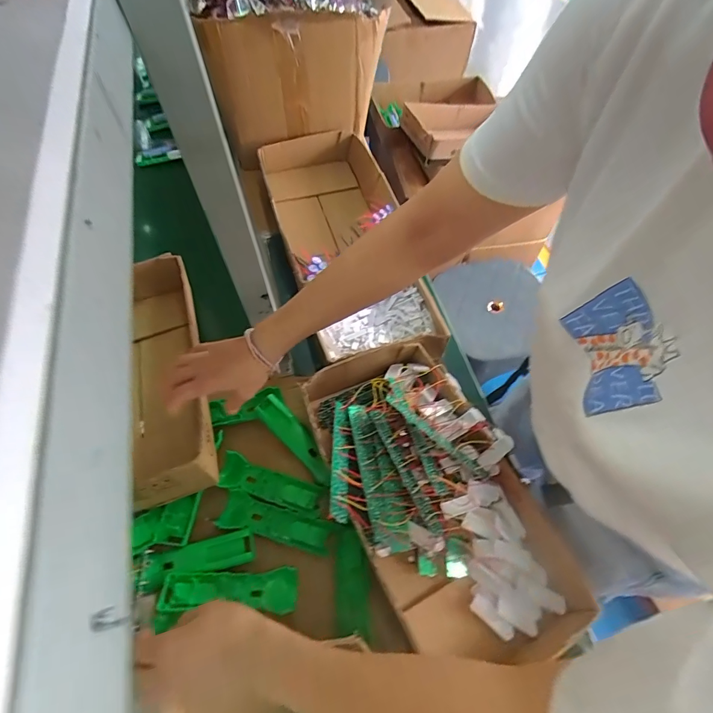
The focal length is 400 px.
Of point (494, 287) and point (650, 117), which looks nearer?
point (650, 117)

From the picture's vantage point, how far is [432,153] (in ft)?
3.877

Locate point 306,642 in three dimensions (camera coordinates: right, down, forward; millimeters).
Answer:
(-42, 240, 337)

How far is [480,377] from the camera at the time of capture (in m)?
1.108

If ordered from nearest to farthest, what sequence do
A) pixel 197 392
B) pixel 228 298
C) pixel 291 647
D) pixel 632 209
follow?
pixel 632 209, pixel 291 647, pixel 197 392, pixel 228 298

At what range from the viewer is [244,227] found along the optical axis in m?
0.486

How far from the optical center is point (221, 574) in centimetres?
51.7

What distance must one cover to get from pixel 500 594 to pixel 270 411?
39.9 cm

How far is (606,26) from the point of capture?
22.1cm

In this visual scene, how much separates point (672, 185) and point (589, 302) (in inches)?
3.44

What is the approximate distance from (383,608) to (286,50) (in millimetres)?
967

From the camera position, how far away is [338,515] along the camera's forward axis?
0.456 m

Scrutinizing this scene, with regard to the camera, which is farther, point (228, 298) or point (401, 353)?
point (228, 298)

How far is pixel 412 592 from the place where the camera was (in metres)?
0.511

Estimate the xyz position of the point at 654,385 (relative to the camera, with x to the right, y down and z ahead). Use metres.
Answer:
(0.176, 0.017, 0.237)

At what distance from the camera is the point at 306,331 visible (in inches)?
18.65

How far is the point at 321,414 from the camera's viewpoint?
600mm

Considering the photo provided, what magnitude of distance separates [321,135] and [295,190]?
0.446 feet

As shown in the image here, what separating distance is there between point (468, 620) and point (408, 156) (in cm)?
135.9

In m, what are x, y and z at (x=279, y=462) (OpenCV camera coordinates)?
(-0.115, 0.158, 0.597)

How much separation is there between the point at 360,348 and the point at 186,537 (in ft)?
1.217

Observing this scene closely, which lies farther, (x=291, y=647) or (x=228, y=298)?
(x=228, y=298)

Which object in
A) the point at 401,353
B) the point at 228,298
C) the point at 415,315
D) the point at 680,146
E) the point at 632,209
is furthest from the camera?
the point at 228,298
